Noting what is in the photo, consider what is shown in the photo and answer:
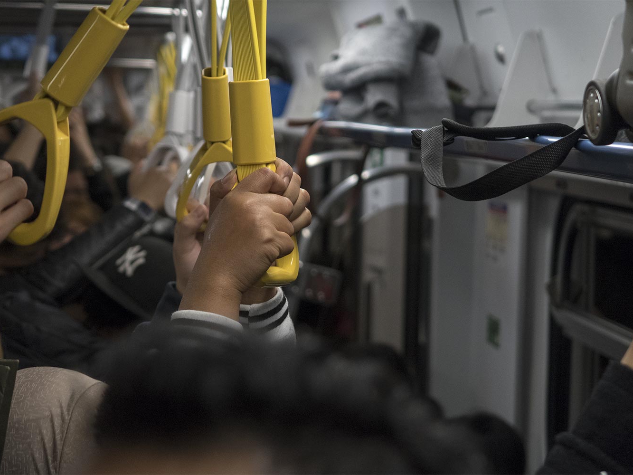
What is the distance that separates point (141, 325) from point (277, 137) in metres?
3.46

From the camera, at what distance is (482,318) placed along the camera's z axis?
2621 mm

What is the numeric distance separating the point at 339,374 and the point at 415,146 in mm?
345

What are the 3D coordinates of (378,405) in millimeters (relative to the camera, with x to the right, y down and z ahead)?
(37, 102, 404)

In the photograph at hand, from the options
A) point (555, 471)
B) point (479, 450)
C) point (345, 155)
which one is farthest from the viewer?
point (345, 155)

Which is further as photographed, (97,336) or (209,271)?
(97,336)

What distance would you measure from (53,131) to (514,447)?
6.01 ft

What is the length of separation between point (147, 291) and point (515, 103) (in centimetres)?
95

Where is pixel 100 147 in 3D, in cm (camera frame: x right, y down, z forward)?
(-134, -56, 411)

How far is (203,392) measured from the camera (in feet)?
1.42

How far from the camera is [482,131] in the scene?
0.67m

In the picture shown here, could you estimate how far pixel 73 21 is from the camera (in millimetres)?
1942

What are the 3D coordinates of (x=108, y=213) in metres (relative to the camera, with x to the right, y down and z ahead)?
(-0.48, -0.05, 1.54)

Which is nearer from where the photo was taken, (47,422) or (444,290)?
(47,422)

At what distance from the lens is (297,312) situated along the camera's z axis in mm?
3441

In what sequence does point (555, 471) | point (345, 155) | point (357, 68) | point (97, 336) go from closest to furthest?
point (555, 471) < point (97, 336) < point (357, 68) < point (345, 155)

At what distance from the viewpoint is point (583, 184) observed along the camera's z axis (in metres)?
1.77

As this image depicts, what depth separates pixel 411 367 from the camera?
116 inches

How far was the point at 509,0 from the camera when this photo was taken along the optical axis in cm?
179

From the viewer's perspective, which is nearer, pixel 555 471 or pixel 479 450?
pixel 479 450

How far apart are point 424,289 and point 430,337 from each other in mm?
221

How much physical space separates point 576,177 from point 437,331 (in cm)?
130

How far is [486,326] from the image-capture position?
2572mm
